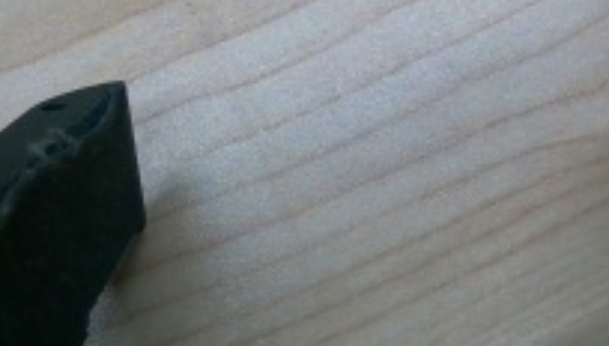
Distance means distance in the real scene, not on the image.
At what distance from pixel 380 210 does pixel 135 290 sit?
38mm

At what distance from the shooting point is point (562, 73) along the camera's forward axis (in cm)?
10.4

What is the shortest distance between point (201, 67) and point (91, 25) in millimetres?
22

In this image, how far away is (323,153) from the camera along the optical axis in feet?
0.339

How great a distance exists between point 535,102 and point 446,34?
1.9 centimetres

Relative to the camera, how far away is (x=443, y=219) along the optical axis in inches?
3.85

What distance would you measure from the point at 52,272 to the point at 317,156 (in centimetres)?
4.4

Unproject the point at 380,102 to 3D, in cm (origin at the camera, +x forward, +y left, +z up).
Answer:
(10.5, -1.3, 1.2)

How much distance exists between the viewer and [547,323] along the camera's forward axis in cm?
9.1

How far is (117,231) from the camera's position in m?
0.086

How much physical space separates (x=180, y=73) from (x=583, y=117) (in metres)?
0.067

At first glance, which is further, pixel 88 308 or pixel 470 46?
pixel 470 46

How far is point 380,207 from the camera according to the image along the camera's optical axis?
0.100 meters

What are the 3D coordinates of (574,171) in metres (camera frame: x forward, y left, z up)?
(0.098, -0.042, 0.000)

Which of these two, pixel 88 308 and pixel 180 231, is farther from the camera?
pixel 180 231

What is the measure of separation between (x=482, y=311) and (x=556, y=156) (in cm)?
2.7

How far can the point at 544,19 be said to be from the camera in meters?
0.107

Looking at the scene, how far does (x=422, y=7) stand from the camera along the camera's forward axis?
0.111 m

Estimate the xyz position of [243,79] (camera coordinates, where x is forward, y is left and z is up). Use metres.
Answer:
(0.109, 0.010, 0.016)

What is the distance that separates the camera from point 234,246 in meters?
0.100
